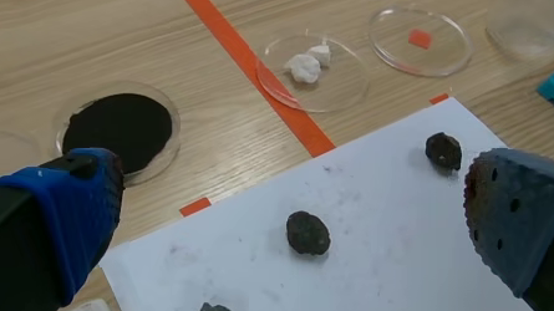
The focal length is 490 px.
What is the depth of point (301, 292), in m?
0.285
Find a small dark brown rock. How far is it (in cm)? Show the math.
Pixel: (443, 149)
Endpoints: (426, 151), (461, 151)
Size in pixels = 461 - 426 = 35 px
Physical size ≈ 2.3 cm
Depth = focal length × physical size / size in pixels = 490 × 2.3 / 35 = 32.2 cm
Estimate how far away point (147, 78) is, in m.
0.384
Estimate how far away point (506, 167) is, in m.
0.098
